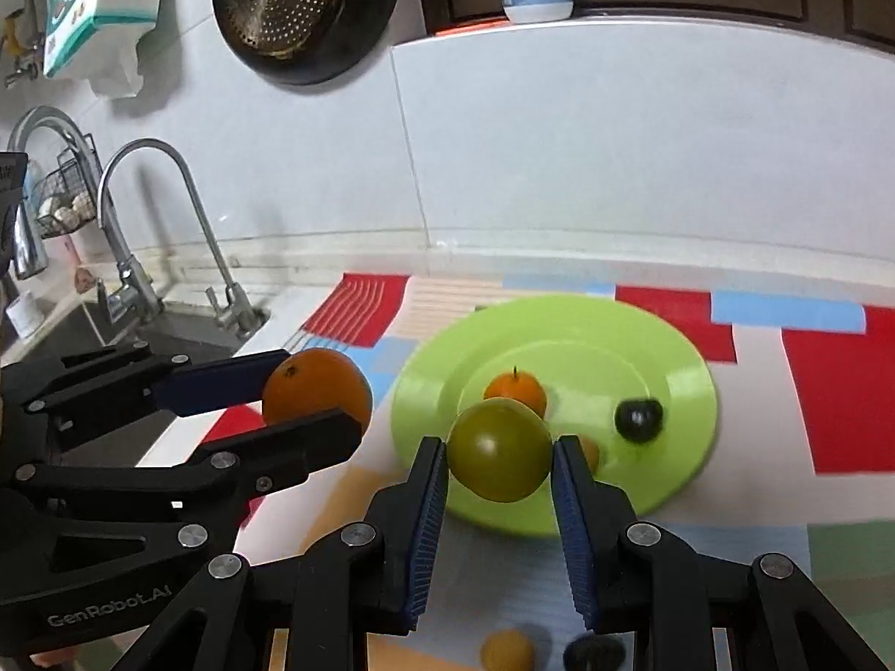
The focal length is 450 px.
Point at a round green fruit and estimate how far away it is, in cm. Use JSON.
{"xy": [499, 455], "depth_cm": 11.1}
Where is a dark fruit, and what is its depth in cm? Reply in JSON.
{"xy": [591, 655], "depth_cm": 15.4}
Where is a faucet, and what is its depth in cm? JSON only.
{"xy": [133, 277], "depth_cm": 51.6}
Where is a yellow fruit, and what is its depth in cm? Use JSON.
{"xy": [508, 653], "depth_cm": 16.0}
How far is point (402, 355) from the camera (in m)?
0.379
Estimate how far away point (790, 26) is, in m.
0.269
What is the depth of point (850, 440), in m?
0.235
